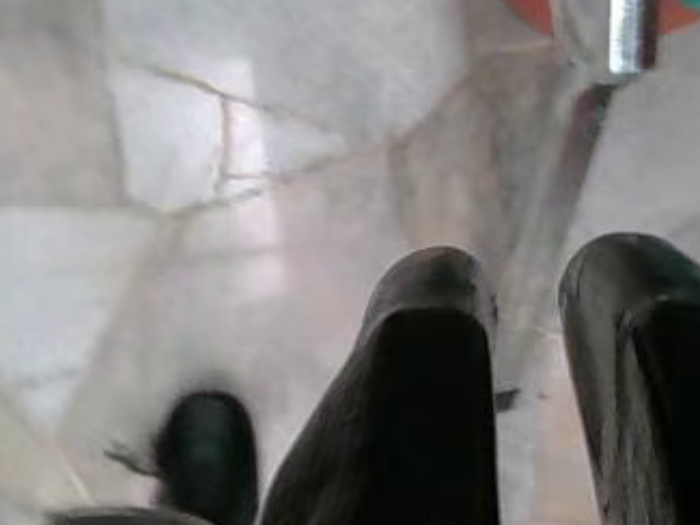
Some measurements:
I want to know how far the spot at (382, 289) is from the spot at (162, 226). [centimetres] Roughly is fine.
About 59 centimeters.
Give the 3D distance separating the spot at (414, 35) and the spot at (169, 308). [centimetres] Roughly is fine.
About 28 centimeters.
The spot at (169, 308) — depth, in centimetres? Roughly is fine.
About 66 centimeters.
